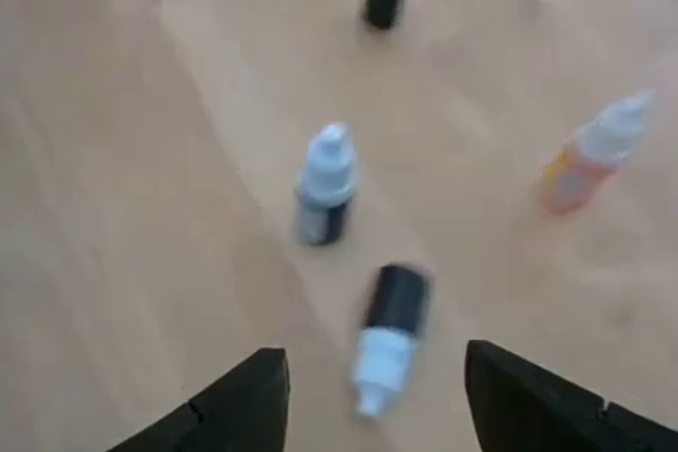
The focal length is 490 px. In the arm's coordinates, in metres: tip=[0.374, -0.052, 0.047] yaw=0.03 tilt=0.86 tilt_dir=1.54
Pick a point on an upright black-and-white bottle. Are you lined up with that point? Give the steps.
Upright black-and-white bottle: pixel (328, 185)
Going straight down, the gripper lands at: (358, 407)
Gap right in the picture ≈ -0.010 m
Gap up in the picture ≈ 0.063 m
Picture right, in the arm's axes = (cos(yaw), sin(yaw)) = (cos(0.03), sin(0.03)) = (1.000, 0.030)
Picture up, in the arm's axes = (-sin(yaw), cos(yaw)) = (-0.030, 1.000)
Move = gap right × picture right + gap up × picture up = -0.010 × (1.000, 0.030) + 0.063 × (-0.030, 1.000) = (-0.012, 0.063) m
New position = tip + move = (0.374, -0.052) + (-0.012, 0.063) = (0.362, 0.011) m
Length of the move = √((-0.012)² + 0.063²) = 0.064 m
Lined up (within 0.02 m)? 0.064 ≥ 0.02, so no
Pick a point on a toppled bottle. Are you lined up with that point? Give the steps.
Toppled bottle: pixel (386, 337)
Going straight down, the gripper lands at: (358, 407)
Gap right in the picture ≈ 0.009 m
Gap up in the picture ≈ 0.020 m
Picture right, in the arm's axes = (cos(yaw), sin(yaw)) = (cos(0.03), sin(0.03)) = (1.000, 0.030)
Picture up, in the arm's axes = (-sin(yaw), cos(yaw)) = (-0.030, 1.000)
Move = gap right × picture right + gap up × picture up = 0.009 × (1.000, 0.030) + 0.020 × (-0.030, 1.000) = (0.008, 0.020) m
New position = tip + move = (0.374, -0.052) + (0.008, 0.020) = (0.382, -0.032) m
Length of the move = √(0.008² + 0.020²) = 0.022 m
Lined up (within 0.02 m)? 0.022 ≥ 0.02, so no
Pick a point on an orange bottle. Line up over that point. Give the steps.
Orange bottle: pixel (586, 152)
Going straight down, the gripper lands at: (358, 407)
Gap right in the picture ≈ 0.082 m
Gap up in the picture ≈ 0.087 m
Picture right, in the arm's axes = (cos(yaw), sin(yaw)) = (cos(0.03), sin(0.03)) = (1.000, 0.030)
Picture up, in the arm's axes = (-sin(yaw), cos(yaw)) = (-0.030, 1.000)
Move = gap right × picture right + gap up × picture up = 0.082 × (1.000, 0.030) + 0.087 × (-0.030, 1.000) = (0.079, 0.089) m
New position = tip + move = (0.374, -0.052) + (0.079, 0.089) = (0.453, 0.037) m
Length of the move = √(0.079² + 0.089²) = 0.119 m
Lined up to begin with (within 0.02 m)? 0.119 ≥ 0.02, so no
